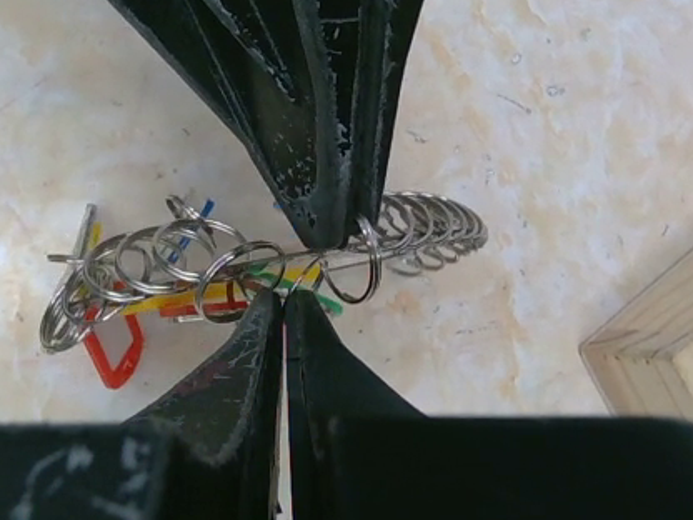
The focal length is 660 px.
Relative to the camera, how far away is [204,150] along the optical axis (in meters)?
0.242

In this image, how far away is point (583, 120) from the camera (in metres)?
0.317

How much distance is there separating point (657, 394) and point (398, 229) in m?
0.154

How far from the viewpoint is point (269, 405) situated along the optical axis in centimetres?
8.4

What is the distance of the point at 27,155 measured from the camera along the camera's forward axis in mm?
218

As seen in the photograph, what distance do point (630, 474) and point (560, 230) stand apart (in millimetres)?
286

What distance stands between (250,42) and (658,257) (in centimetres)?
28.0

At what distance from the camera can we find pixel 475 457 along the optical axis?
0.034 m

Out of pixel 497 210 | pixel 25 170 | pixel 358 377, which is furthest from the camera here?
pixel 497 210

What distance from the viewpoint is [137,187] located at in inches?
9.13

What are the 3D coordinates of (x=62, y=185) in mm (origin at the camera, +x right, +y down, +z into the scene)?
(-100, -26, 222)

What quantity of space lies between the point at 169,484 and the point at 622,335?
29.0 centimetres

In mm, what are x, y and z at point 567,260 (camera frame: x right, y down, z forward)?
(101, 0, 307)

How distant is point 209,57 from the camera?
12.7 centimetres

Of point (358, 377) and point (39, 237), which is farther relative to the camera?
point (39, 237)

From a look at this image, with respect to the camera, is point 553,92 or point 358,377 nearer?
point 358,377

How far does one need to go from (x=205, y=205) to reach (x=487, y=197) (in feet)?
0.412

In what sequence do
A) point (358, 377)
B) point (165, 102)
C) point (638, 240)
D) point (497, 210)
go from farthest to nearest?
point (638, 240) → point (497, 210) → point (165, 102) → point (358, 377)

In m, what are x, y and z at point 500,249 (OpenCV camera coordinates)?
(0.067, -0.005, 0.292)

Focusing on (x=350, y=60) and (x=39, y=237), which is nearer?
(x=350, y=60)

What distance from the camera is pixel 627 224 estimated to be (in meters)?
0.323

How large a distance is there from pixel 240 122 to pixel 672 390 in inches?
8.56

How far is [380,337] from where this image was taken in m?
0.267
